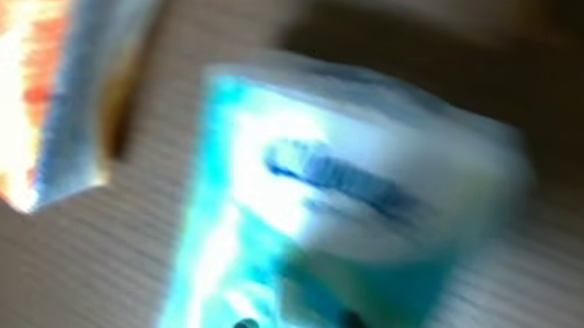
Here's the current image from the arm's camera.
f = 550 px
Measure the point at (x=374, y=216) to the point at (x=244, y=15), straight line.
Options: 5.3 cm | 1.1 cm | 2.4 cm | 0.5 cm
5.3 cm
For this image, determine the depth of the point at (x=573, y=14).
Options: 9.4 cm | 4.3 cm | 2.0 cm | 20.5 cm
9.4 cm
What's the distance from my viewpoint to the point at (x=374, y=216)?
Options: 4.9 cm | 8.4 cm
8.4 cm
please estimate depth for the point at (x=244, y=15)
Options: 22.8 cm | 11.3 cm | 5.6 cm | 45.9 cm
11.3 cm
Depth of the point at (x=334, y=327) from the viewer?
Options: 9.0 cm | 4.6 cm | 1.2 cm | 2.4 cm
9.0 cm
Distance between the point at (x=278, y=301) and the point at (x=105, y=108) please
Options: 2.8 cm | 1.9 cm | 6.0 cm | 4.1 cm
6.0 cm
does the point at (x=278, y=301) sit further than 14 cm away from the lens
Options: No | Yes
No
